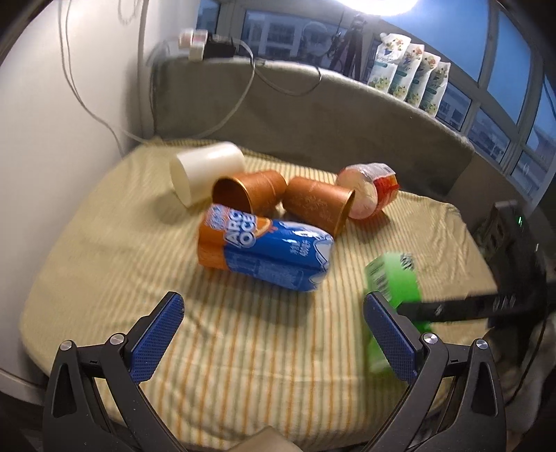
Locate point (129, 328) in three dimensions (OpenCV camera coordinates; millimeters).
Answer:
(-139, 93, 156)

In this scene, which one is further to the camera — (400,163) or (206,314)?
(400,163)

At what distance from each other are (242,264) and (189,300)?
0.07 metres

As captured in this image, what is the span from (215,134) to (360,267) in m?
0.39

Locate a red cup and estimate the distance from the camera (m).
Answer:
[368,190], 0.278 m

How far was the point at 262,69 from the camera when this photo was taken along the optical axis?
12.86 inches

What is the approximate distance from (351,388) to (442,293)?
0.21 m

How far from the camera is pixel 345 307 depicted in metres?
0.21

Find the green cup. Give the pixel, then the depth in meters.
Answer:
(394, 283), 0.174 meters

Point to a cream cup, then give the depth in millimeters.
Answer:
(205, 170), 253 millimeters

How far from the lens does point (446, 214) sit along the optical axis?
15.70 inches

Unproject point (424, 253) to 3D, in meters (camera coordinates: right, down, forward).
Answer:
(0.257, 0.038, 0.299)

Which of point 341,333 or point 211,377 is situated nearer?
point 211,377

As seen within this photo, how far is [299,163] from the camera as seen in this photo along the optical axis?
0.46 metres

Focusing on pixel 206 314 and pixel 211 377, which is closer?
pixel 211 377

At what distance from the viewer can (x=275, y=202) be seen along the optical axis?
271mm

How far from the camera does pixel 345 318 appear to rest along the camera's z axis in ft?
0.67

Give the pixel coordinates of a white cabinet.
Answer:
(59,122)

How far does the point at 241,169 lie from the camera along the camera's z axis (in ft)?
0.95

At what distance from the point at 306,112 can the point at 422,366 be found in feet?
1.46

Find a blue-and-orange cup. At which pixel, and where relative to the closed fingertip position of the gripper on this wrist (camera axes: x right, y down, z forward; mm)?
(264, 247), offset (-8, -21, 55)

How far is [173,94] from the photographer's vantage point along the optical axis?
0.36 meters

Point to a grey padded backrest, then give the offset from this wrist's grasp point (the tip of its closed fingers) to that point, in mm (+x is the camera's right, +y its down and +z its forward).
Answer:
(313, 115), offset (80, -273, 258)
